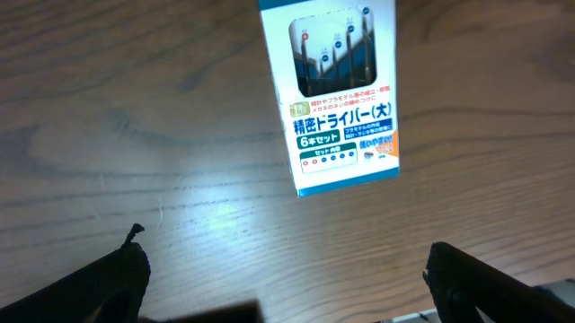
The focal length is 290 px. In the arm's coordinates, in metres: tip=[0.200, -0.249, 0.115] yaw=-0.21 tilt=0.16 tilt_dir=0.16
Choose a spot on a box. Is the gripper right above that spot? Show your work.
Box: pixel (330, 36)
Going straight down, the gripper lands at: (260, 145)
Offset right in the picture: about 0.045 m
Offset up in the picture: about 0.074 m
Picture right, in the arm's axes = (cos(yaw), sin(yaw)) = (cos(-0.21), sin(-0.21)) = (0.978, -0.208)
Picture up, in the arm's axes = (-sin(yaw), cos(yaw)) = (0.208, 0.978)
Move = offset right * picture right + offset up * picture up = 0.045 * (0.978, -0.208) + 0.074 * (0.208, 0.978) = (0.059, 0.063) m
Target = tip + move = (0.200, -0.249) + (0.059, 0.063) = (0.259, -0.186) m
Distance to move = sqrt(0.059^2 + 0.063^2) = 0.086 m
Lined up (within 0.02 m)? 0.086 >= 0.02, so no
